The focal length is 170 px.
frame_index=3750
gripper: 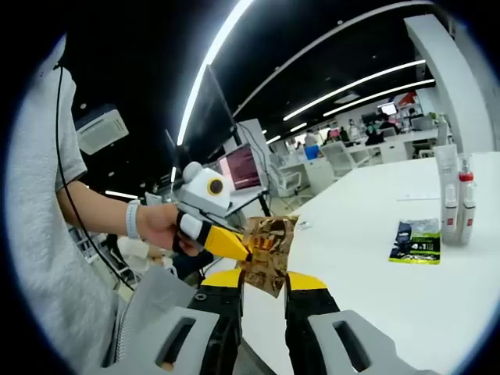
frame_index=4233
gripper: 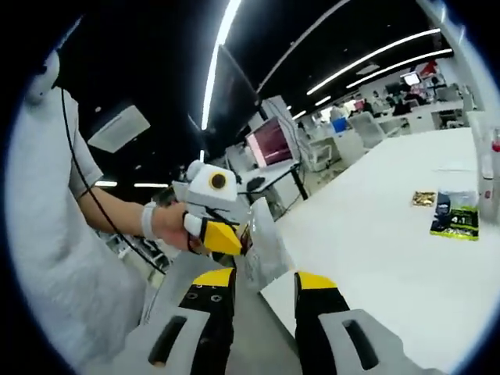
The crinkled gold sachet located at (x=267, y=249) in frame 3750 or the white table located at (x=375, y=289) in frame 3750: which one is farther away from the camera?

The white table

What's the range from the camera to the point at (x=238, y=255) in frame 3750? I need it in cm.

14.1 centimetres

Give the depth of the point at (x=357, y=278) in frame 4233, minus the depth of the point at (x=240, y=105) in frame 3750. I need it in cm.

-345.8 centimetres

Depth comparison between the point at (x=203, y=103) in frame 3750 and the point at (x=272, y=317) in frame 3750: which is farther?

The point at (x=203, y=103) in frame 3750

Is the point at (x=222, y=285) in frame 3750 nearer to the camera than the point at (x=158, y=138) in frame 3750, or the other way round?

The point at (x=222, y=285) in frame 3750

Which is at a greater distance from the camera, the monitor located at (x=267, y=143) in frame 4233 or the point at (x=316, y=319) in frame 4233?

The monitor located at (x=267, y=143) in frame 4233

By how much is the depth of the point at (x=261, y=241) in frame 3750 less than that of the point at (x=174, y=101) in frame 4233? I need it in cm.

221.8 centimetres

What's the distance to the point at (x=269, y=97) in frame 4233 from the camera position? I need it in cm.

445.5 centimetres

